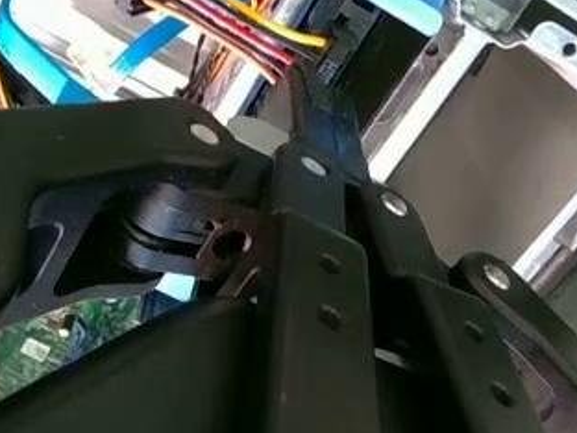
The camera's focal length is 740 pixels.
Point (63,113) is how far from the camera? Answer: 10.1 cm
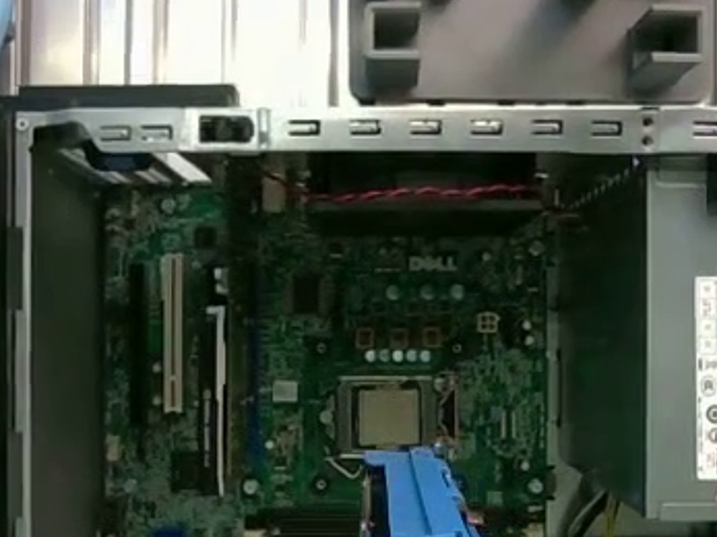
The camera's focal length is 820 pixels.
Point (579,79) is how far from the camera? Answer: 47.0 cm
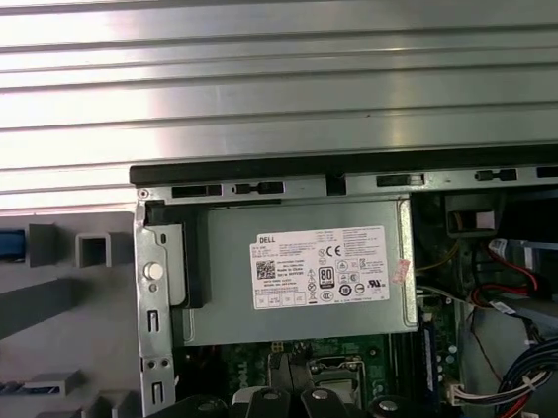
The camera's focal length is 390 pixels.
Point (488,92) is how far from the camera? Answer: 39.8 cm
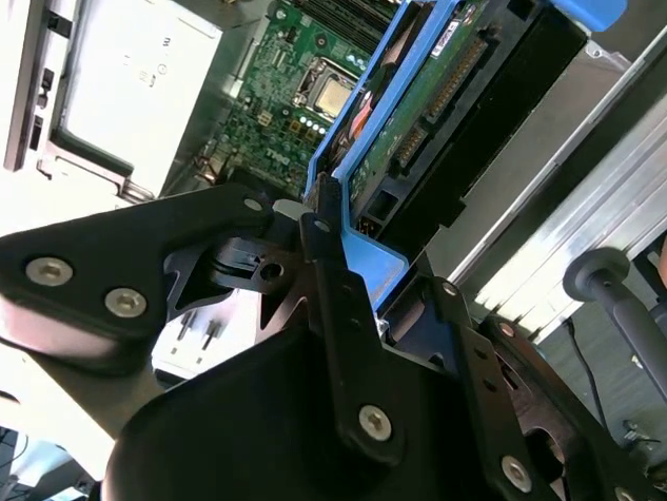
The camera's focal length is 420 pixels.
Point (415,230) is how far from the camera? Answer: 14.2 cm
